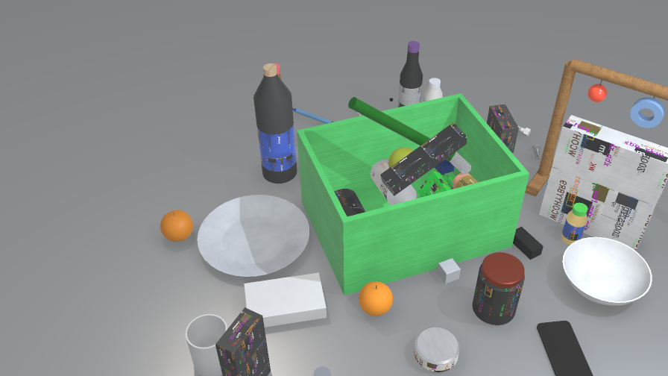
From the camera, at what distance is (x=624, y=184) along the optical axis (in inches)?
55.20

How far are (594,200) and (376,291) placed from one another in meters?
0.530

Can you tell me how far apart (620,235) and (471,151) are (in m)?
0.373

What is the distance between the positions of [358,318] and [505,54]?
1.101 m

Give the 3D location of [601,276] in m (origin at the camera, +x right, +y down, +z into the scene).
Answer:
(0.571, 0.189, 1.441)

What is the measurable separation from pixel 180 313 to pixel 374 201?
1.727ft

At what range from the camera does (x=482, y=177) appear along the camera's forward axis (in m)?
1.541

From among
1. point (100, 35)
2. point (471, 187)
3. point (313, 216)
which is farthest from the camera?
point (100, 35)

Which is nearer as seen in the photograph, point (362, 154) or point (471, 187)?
point (471, 187)

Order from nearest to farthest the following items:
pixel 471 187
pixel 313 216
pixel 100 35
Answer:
pixel 471 187, pixel 313 216, pixel 100 35

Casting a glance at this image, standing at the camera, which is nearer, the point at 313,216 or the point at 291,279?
the point at 291,279

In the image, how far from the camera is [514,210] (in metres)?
1.427

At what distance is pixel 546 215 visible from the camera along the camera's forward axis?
1572 mm

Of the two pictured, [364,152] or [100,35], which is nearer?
[364,152]

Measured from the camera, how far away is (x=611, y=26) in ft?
7.258

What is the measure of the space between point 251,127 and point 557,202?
2.702ft

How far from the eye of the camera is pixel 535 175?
5.471ft

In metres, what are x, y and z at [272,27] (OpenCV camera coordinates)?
(-0.205, -0.535, 2.246)

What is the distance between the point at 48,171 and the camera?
1.729 metres

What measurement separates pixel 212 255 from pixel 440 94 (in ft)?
2.410

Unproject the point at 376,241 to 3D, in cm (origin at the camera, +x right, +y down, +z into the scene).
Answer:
(8.4, 10.6, 133.9)

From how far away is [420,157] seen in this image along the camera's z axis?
1.409 metres

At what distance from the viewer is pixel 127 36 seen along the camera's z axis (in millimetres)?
2219
